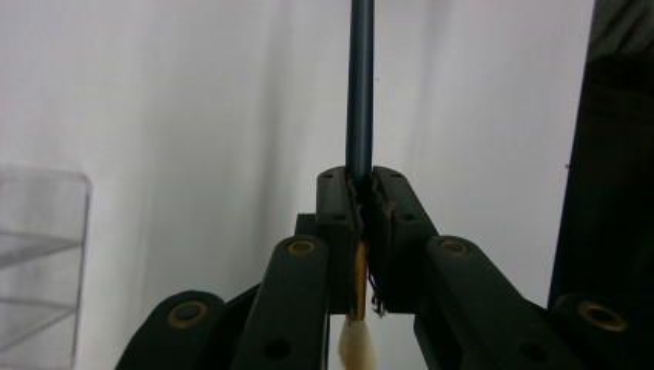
Query: How far is it from the point at (525, 235) over to the thin dark blue paintbrush at (360, 93), in cm?
Result: approx. 17.3 centimeters
Query: Pick the nearer of the thin dark blue paintbrush at (360, 93) and the point at (229, 122).
Result: the thin dark blue paintbrush at (360, 93)
Query: How far is the point at (275, 150) from where the picture was taken, in cm?
Result: approx. 20.6 centimeters
Query: What's the camera's distance to the point at (313, 91), in cm?
Result: approx. 20.5 centimeters
Query: Can you tell how far the point at (173, 90) is from the camera, in cm?
Result: approx. 20.4 centimeters
Query: Report the depth value at the point at (158, 170). Answer in cm.
Result: approx. 20.6 centimeters
